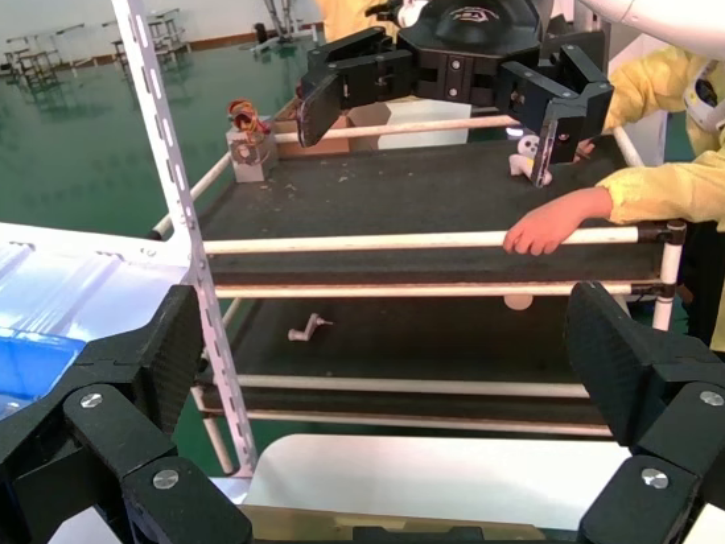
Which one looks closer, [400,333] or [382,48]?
[382,48]

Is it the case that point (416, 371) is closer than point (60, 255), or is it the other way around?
point (60, 255)

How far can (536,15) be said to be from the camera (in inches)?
12.31

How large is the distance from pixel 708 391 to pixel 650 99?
146.4cm

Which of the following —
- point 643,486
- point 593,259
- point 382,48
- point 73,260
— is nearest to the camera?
point 643,486

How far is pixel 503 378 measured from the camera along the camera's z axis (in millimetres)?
1460

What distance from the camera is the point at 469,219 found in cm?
138.3

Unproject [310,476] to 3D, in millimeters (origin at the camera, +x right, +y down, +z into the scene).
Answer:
(-71, 278, 780)

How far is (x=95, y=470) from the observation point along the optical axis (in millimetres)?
103

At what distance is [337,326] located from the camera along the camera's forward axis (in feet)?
5.47

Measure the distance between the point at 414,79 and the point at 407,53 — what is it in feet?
0.05

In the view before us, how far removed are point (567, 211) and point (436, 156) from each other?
70.9cm

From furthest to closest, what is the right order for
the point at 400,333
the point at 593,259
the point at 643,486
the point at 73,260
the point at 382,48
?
the point at 400,333, the point at 593,259, the point at 73,260, the point at 382,48, the point at 643,486

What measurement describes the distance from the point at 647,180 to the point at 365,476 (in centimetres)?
72.0

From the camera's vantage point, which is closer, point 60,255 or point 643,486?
point 643,486

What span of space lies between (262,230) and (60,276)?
2.540 ft

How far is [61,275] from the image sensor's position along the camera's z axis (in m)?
0.64

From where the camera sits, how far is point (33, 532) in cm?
9.7

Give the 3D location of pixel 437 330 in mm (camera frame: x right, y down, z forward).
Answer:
(211, 166, 1635)

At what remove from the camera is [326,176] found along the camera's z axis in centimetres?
165.7

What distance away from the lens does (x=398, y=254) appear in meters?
1.32

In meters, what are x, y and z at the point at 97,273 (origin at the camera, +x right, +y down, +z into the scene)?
(-0.302, 0.002, 0.644)

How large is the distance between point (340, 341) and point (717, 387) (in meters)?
1.51
